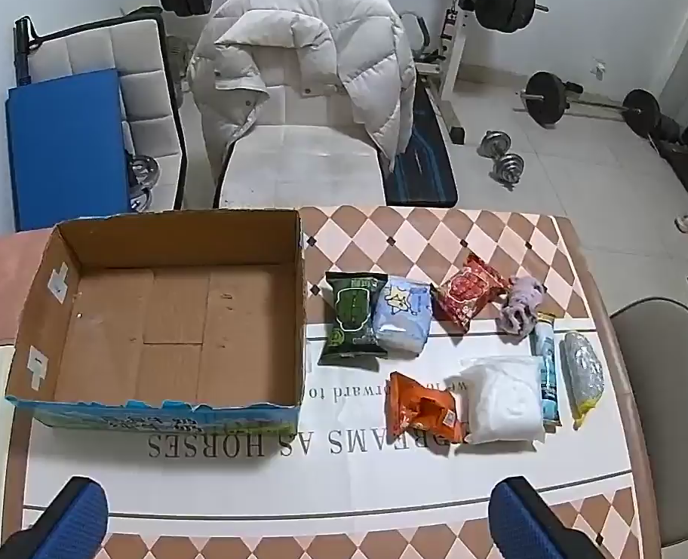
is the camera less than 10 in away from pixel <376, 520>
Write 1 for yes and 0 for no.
0
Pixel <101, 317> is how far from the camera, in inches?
22.1 in
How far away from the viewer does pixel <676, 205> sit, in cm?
205.8 cm
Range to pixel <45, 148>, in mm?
915 mm
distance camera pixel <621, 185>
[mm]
2039 mm
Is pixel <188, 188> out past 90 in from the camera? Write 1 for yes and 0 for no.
0
